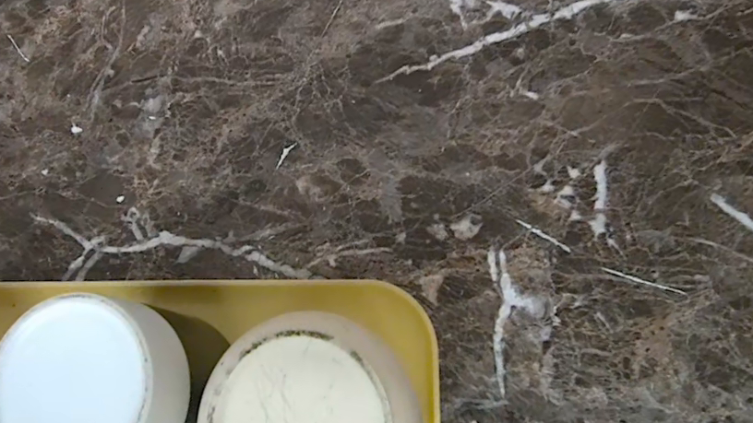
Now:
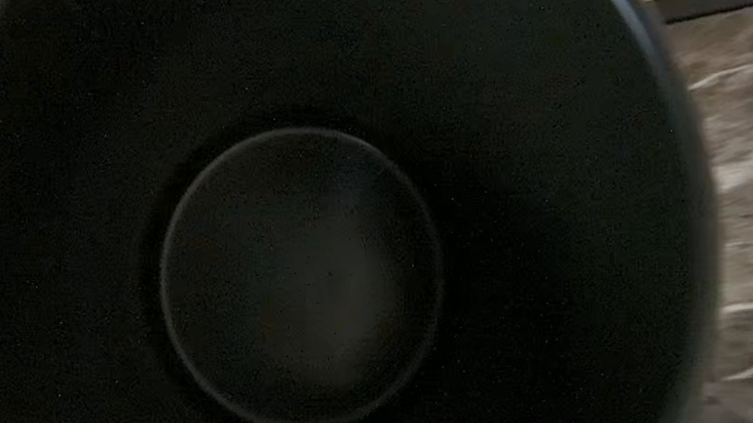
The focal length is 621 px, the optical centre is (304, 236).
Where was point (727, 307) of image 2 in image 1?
[378, 25]
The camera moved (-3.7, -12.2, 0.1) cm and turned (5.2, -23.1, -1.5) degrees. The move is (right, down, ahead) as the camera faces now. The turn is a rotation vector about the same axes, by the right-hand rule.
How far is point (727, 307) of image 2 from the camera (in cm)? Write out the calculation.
Match in image 1: (378, 25)
Lens distortion: small, but non-square pixels can throw off triangulation
Depth by eye ≈ 34.0 cm
